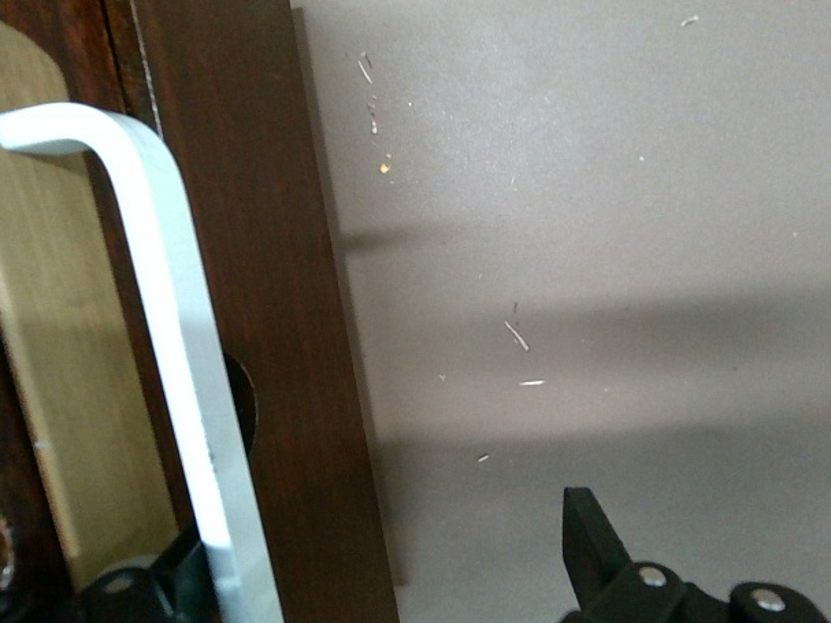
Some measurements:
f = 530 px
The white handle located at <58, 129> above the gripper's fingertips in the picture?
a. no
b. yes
b. yes
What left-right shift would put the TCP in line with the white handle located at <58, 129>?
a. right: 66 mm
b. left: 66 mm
b. left: 66 mm
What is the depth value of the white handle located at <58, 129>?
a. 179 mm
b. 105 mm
b. 105 mm
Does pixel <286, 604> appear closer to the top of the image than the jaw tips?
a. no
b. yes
a. no
